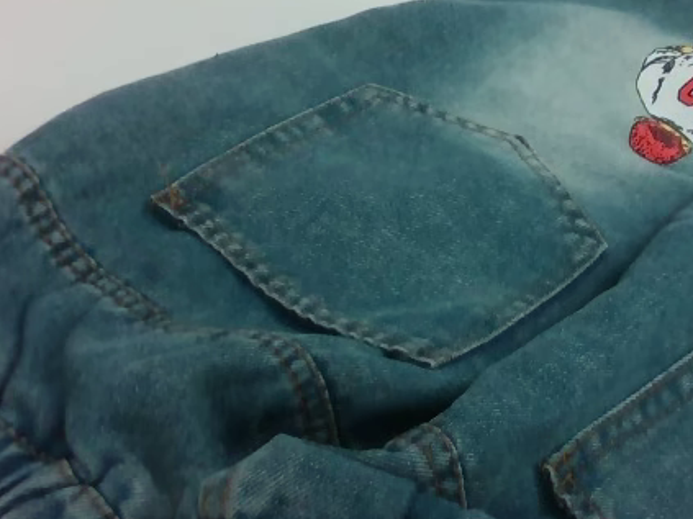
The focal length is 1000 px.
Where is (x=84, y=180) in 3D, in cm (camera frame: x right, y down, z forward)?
(-8.0, -2.4, 31.1)

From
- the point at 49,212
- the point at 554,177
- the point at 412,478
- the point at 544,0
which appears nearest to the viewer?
the point at 412,478

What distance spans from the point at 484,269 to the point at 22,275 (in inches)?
5.75

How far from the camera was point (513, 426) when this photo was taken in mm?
271

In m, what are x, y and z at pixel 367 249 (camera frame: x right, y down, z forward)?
(0.007, -0.003, 0.328)

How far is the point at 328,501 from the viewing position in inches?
9.17

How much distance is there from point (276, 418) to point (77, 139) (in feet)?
0.384

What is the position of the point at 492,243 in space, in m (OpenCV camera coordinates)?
(0.050, -0.006, 0.343)

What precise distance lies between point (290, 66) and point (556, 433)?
18.1 centimetres

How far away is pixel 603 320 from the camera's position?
0.987 ft

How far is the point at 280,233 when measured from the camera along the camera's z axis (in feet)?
1.066

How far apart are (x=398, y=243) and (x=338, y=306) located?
0.039 meters

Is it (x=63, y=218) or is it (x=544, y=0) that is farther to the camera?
(x=544, y=0)

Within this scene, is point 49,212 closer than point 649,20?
Yes

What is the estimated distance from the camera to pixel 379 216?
0.339m

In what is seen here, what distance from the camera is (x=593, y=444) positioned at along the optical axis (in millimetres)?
283

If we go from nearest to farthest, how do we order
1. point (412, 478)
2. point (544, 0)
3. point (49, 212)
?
point (412, 478) → point (49, 212) → point (544, 0)

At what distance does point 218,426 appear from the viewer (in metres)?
0.258

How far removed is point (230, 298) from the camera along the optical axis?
301 millimetres

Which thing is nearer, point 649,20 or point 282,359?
point 282,359

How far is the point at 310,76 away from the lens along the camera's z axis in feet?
1.261

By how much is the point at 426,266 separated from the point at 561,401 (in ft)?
0.230

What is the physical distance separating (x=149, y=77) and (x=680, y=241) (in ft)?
0.620
